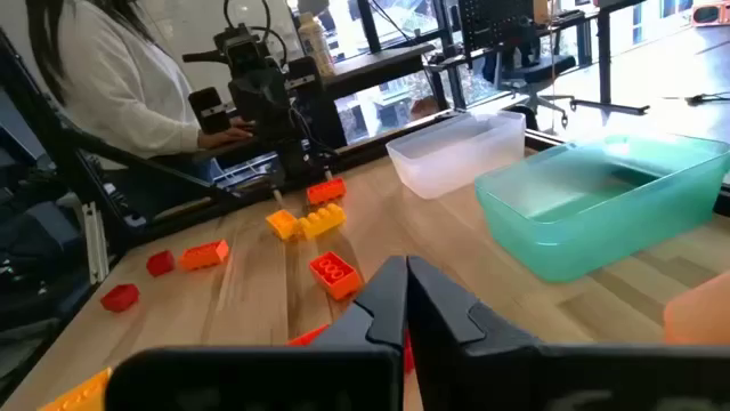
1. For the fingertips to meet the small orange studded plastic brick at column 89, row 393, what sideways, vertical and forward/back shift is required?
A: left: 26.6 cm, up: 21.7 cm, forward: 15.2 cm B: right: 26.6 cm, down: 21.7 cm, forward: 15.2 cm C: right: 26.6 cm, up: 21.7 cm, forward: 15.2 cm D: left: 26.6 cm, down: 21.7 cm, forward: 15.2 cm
D
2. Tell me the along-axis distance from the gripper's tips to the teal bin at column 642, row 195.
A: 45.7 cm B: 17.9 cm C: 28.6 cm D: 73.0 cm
B
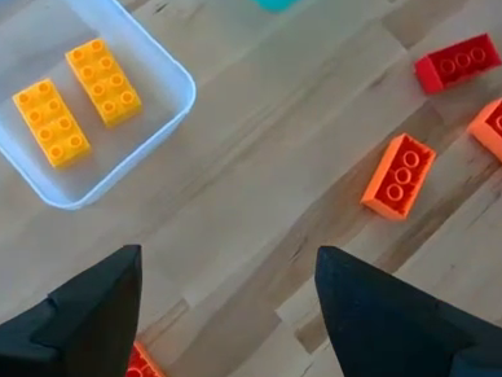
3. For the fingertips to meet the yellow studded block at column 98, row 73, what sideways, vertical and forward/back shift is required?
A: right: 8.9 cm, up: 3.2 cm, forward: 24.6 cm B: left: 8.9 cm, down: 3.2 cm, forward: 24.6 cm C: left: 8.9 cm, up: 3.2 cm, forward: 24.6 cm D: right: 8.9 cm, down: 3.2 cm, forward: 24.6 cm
C
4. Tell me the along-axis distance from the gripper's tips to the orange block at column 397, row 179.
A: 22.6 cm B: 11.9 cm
A
